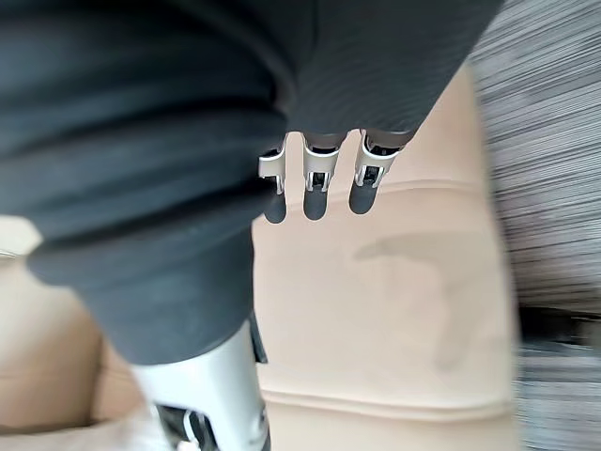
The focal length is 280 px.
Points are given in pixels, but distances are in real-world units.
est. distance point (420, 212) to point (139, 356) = 258 millimetres
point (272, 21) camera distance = 48 millimetres
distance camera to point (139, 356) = 63 millimetres
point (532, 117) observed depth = 537 millimetres
